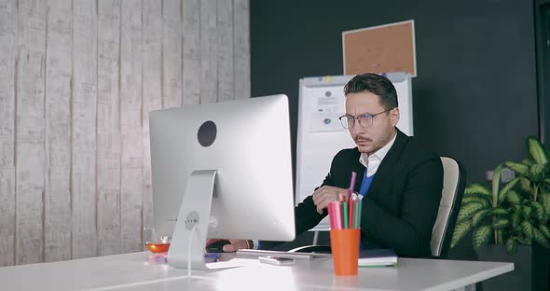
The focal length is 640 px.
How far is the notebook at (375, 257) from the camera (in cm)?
165.7
